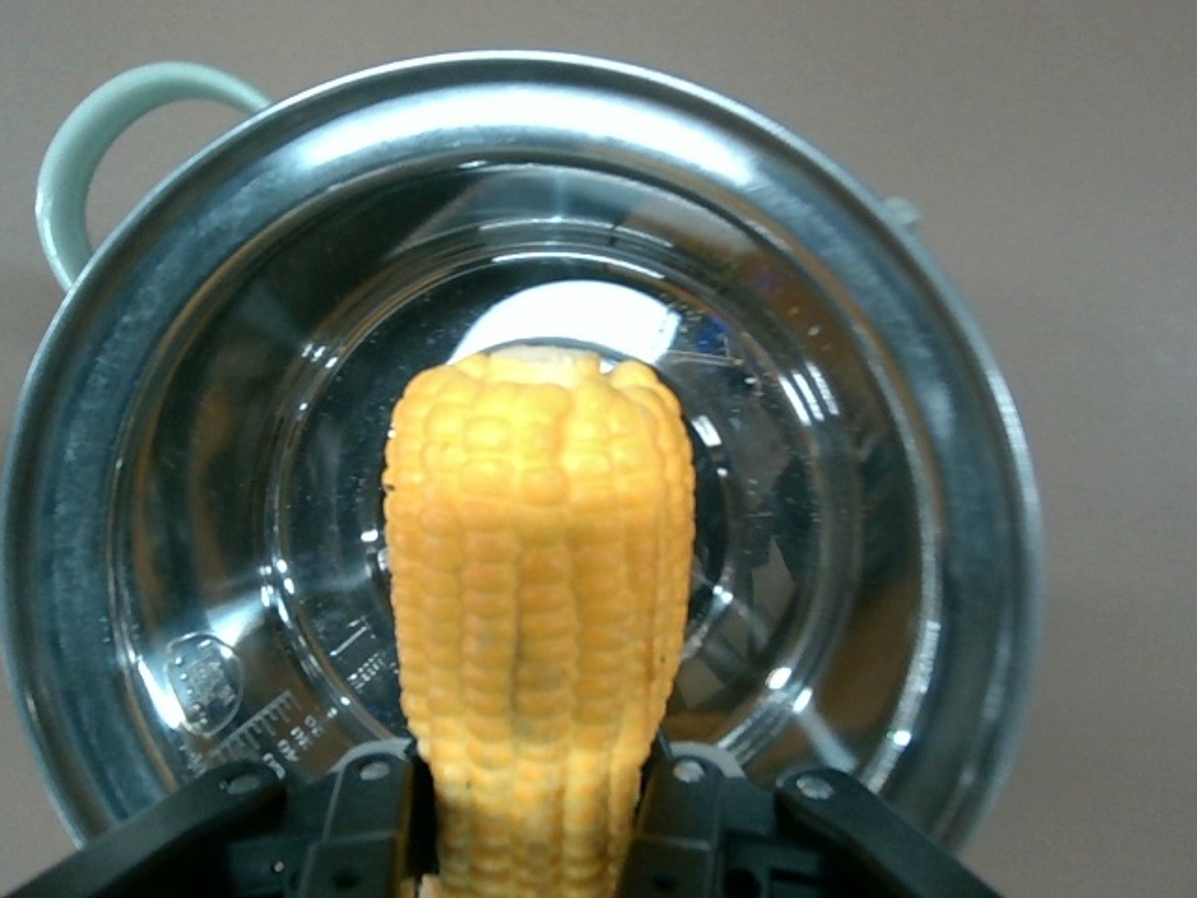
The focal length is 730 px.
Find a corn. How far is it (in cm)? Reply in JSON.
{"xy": [537, 481], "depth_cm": 9.7}
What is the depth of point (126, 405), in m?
0.174
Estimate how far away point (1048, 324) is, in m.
0.282
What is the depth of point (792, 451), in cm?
22.8
